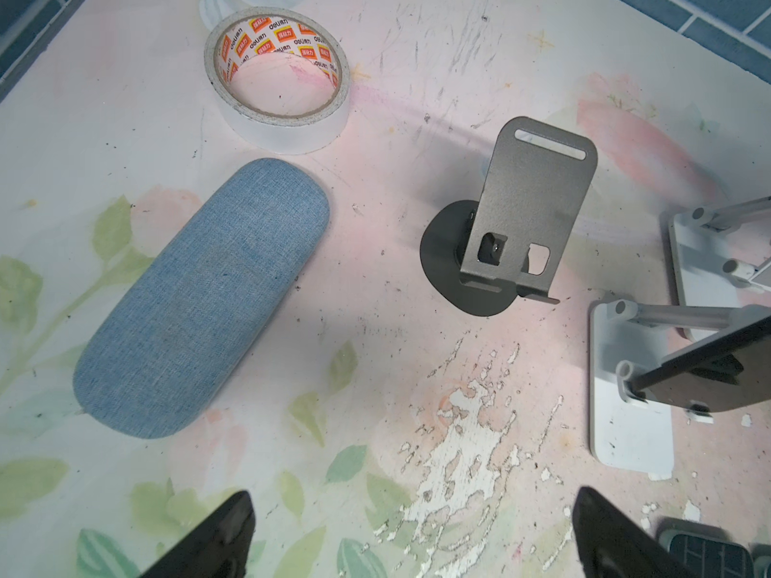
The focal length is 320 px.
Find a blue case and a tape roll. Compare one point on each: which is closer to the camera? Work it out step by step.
Blue case: at (171, 342), depth ≈ 16.0 cm
Tape roll: at (258, 31), depth ≈ 23.1 cm
Comparison: 16.0 < 23.1
Closer to the camera: blue case
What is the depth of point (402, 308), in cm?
22.3
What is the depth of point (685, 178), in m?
0.320
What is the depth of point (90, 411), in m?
0.151
